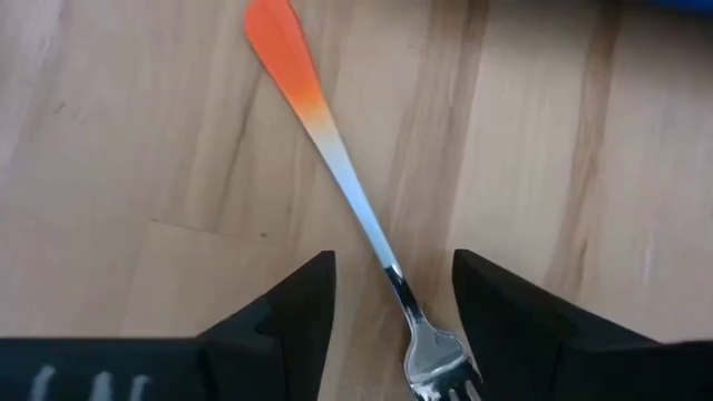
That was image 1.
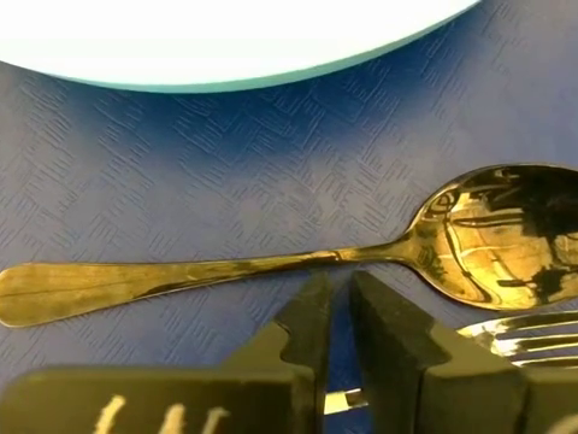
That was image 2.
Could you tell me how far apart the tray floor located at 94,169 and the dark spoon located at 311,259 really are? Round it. 3 inches
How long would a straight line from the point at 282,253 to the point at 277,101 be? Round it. 2 inches
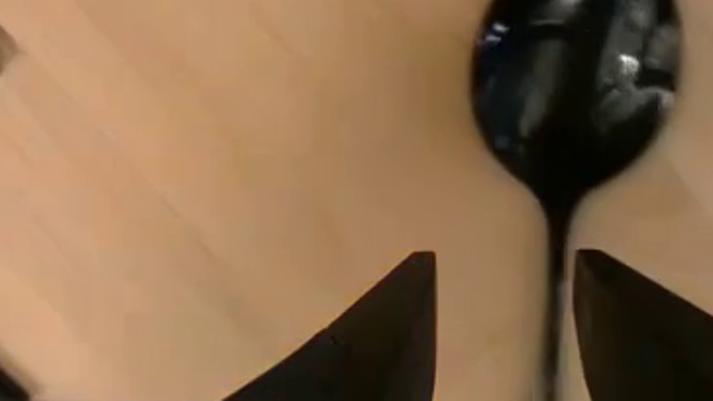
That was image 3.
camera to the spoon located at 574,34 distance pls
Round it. 4 inches
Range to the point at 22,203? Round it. 7 inches
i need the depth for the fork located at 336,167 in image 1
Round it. 5 inches
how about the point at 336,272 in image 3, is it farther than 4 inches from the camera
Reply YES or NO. YES
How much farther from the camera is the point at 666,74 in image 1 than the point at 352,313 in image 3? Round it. 2 inches
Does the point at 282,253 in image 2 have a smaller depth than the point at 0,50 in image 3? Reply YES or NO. YES
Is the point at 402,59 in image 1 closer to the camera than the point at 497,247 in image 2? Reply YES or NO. NO
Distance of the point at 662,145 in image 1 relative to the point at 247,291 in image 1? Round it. 6 inches
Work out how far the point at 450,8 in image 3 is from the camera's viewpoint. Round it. 5 inches
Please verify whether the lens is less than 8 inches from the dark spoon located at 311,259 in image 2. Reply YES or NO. YES
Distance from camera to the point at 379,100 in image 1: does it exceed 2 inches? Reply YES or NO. YES
